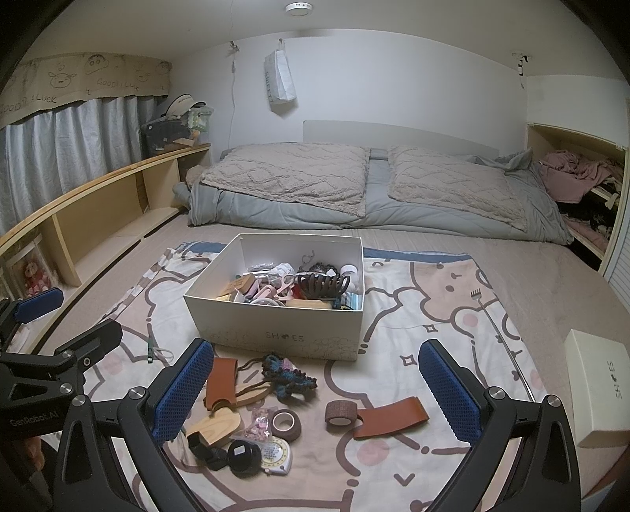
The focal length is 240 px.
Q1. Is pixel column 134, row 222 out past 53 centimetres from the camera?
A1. yep

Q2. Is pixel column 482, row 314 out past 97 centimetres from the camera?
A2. nope

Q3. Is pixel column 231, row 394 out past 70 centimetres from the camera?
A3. nope

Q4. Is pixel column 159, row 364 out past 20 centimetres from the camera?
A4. yep

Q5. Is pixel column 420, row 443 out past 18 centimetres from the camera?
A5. yep

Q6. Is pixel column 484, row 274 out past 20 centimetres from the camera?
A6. yep

